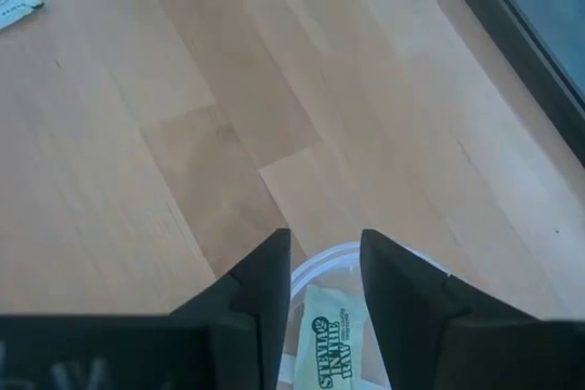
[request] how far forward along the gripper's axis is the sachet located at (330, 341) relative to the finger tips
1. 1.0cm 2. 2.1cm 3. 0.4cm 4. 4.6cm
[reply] 4
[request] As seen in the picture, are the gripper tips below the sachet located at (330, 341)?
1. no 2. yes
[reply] 1
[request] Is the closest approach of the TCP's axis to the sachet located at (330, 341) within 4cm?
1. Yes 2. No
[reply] 2
